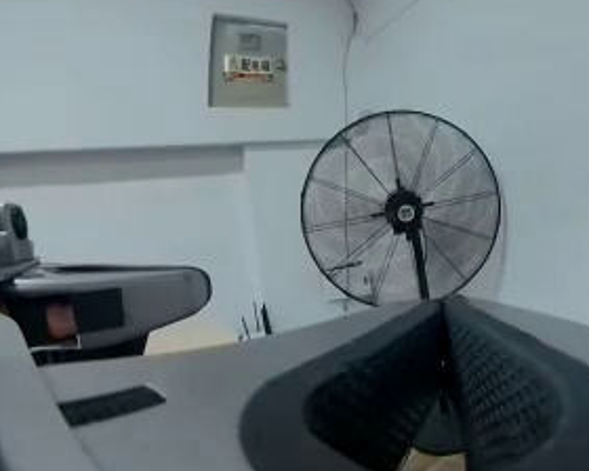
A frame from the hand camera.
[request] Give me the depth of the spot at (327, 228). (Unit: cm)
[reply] Around 135.7 centimeters
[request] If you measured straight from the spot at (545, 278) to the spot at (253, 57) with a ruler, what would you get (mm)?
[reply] Around 2043 millimeters
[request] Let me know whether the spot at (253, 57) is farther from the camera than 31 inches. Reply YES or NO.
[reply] YES
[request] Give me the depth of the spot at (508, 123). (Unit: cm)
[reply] Around 106.7 centimeters
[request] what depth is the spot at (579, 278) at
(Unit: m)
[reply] Around 0.917 meters
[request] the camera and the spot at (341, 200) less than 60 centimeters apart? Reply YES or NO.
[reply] NO
